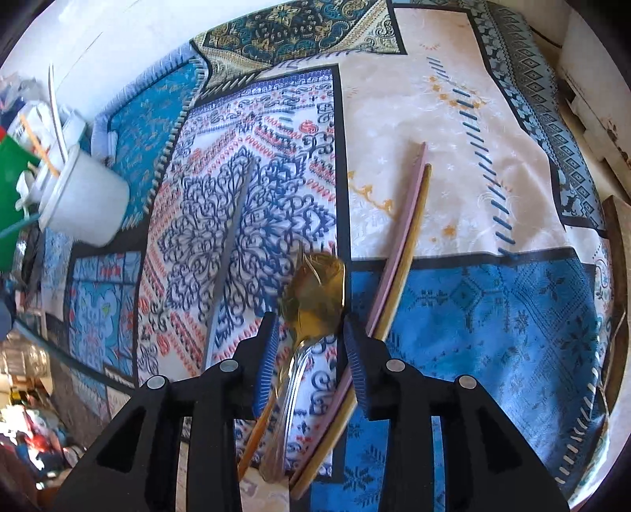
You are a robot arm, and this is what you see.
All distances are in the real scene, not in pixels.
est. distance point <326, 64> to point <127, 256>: 26.6 cm.
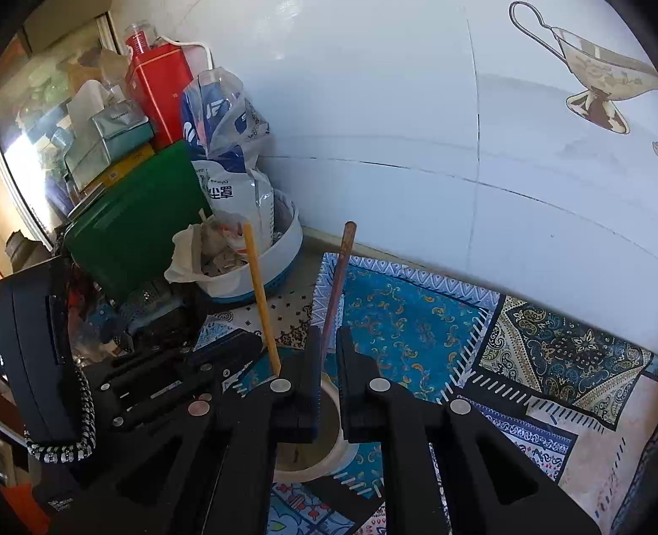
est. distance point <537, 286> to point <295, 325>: 29.2 cm.
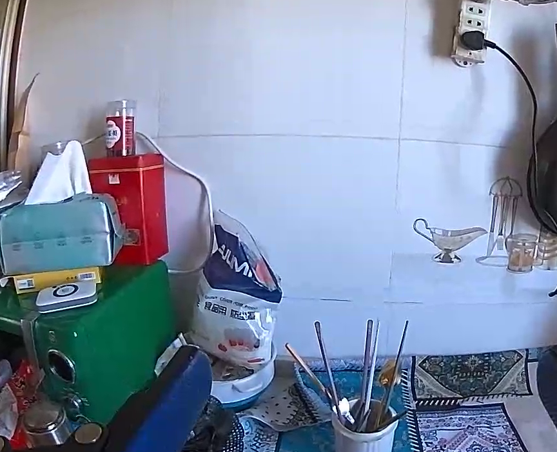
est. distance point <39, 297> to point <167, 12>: 53.2 cm.
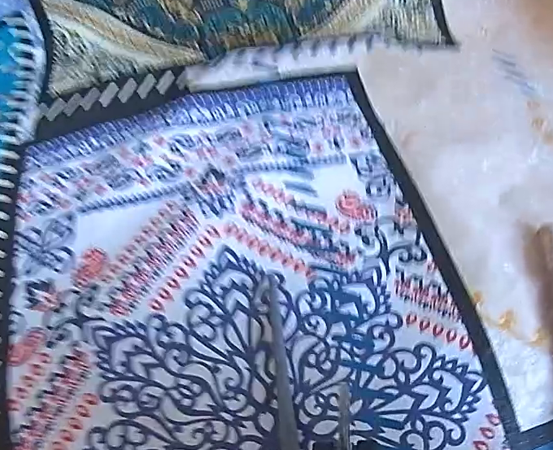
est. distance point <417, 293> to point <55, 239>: 14.6 cm.
